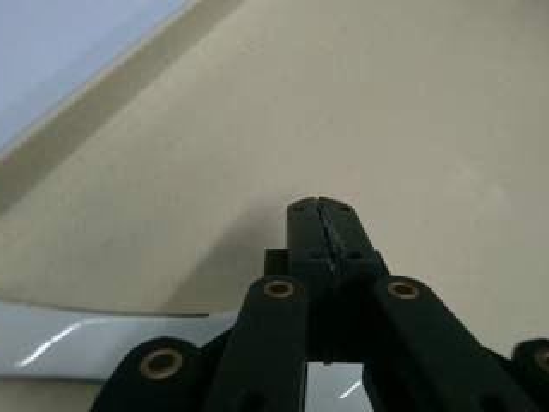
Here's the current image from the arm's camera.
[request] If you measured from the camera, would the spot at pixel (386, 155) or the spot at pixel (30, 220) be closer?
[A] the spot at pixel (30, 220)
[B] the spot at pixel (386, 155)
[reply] A
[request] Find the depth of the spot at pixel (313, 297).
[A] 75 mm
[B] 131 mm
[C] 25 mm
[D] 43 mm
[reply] A
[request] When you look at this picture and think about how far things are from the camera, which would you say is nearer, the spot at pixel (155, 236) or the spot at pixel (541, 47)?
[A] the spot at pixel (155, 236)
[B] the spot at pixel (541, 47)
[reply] A
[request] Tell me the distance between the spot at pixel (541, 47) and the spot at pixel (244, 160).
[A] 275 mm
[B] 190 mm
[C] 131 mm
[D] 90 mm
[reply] B
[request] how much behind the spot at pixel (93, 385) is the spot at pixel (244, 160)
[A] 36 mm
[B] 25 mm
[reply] A
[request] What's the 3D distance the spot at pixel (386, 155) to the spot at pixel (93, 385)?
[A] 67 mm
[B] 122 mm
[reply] B
